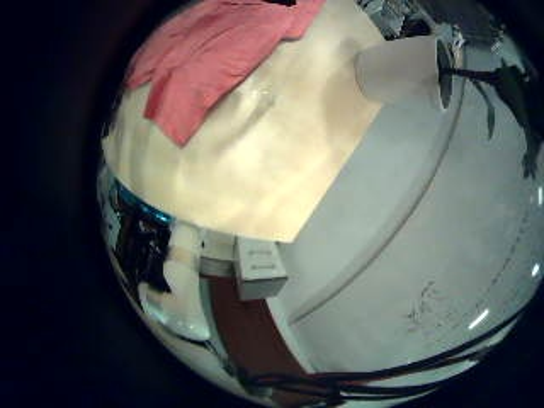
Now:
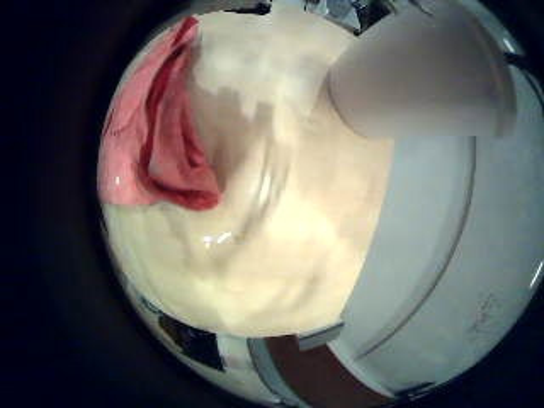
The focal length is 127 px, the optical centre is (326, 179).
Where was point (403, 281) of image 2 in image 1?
[352, 243]
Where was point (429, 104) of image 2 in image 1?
[397, 79]
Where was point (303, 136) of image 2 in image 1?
[333, 74]
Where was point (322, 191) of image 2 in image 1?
[330, 106]
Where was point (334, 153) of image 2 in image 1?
[344, 91]
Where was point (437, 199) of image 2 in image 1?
[399, 182]
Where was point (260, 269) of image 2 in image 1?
[272, 135]
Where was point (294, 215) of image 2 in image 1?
[311, 110]
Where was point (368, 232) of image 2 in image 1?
[344, 155]
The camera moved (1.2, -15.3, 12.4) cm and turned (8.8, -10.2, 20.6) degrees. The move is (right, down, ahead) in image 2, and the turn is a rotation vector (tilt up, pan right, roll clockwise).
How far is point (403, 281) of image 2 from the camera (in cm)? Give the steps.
Same point in image 1: (352, 243)
Lens distortion: too large to triangulate
Depth by eye ~ 50.3 cm
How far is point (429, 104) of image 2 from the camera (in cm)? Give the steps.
Same point in image 1: (397, 79)
Lens distortion: too large to triangulate
Depth by eye ~ 8.2 cm
